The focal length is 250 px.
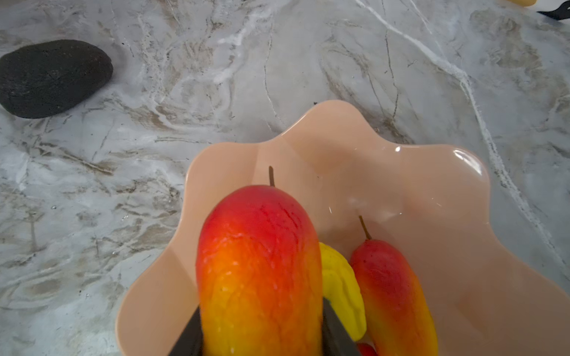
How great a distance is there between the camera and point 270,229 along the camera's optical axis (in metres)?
0.075

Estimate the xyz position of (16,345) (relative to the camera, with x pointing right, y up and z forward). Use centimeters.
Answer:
(-20.5, -11.9, 17.8)

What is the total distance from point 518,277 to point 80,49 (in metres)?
0.361

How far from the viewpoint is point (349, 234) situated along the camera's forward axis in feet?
0.694

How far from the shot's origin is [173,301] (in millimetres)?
152

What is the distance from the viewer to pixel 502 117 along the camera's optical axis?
26.4 cm

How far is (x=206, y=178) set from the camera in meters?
0.162

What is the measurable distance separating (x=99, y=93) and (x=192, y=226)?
0.177 m

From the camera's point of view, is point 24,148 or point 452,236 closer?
point 452,236

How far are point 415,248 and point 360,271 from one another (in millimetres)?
58

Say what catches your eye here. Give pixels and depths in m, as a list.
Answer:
- mango [260, 275]: 0.068 m
- fruit bowl [490, 256]: 0.179 m

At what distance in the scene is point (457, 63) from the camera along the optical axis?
0.905 feet

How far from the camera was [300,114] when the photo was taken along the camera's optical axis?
246 millimetres

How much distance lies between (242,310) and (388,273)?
5.26 inches

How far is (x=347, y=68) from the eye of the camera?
0.864ft

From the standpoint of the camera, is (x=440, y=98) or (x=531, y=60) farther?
(x=531, y=60)

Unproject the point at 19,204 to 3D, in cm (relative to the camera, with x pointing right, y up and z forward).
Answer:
(-23.3, -2.2, 20.0)

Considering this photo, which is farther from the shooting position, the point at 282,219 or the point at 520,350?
the point at 520,350
